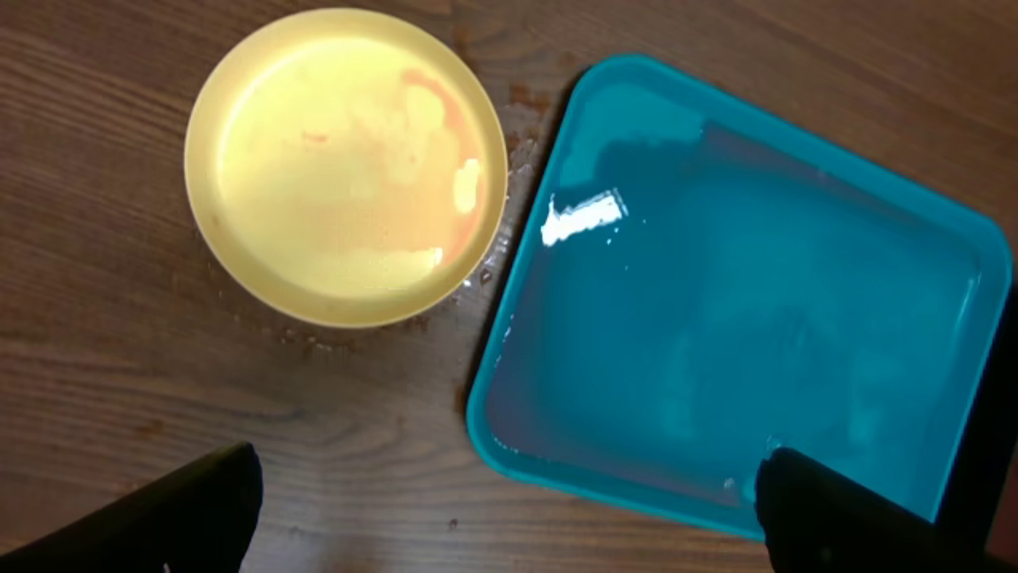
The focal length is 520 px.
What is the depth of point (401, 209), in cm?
32.9
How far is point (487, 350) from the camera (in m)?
0.347
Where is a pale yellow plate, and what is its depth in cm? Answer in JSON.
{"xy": [344, 148], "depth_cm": 32.0}
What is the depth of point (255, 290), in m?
0.300
